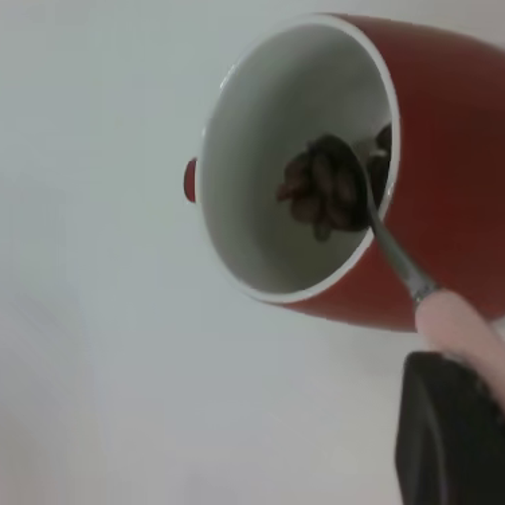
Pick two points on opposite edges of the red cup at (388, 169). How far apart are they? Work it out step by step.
Real size: about 8.1 cm
Edges: (354, 322), (421, 28)
Size in pixels = sqrt((421 - 354)^2 + (322 - 28)^2) = 302 px
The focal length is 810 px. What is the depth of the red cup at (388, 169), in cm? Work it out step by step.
Depth = focal length * real size / size in pixels = 810 * 8.1 / 302 = 21.7 cm
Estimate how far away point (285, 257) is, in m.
0.243
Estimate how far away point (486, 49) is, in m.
0.233
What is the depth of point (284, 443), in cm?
32.8
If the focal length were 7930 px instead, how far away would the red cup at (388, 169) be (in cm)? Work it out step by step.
Depth = focal length * real size / size in pixels = 7930 * 8.1 / 302 = 212.7 cm
